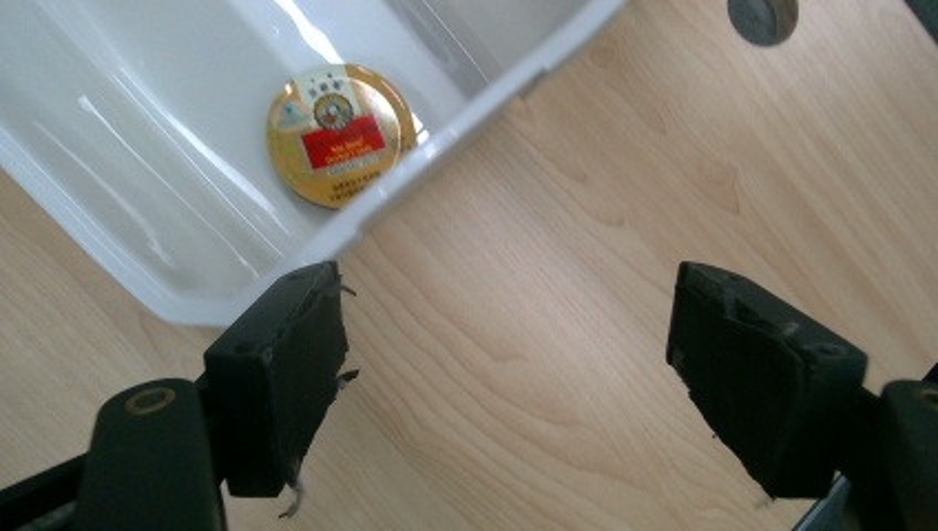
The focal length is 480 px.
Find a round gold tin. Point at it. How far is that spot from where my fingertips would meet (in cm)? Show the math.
Where the fingertips would meet: at (506, 293), depth: about 11.2 cm
Round gold tin: at (339, 120), depth: about 22.8 cm
Forward = object depth - fingertip depth = 22.8 - 11.2 = 11.6 cm
Right of the fingertips: about -7.0 cm
Down from the fingertips: about -7.5 cm
Distance = sqrt(forward^2 + right^2 + down^2) = sqrt(11.6^2 + (-7.0)^2 + (-7.5)^2) = 15.5 cm
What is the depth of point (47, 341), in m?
0.229
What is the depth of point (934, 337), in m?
0.311
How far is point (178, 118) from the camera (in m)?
0.239
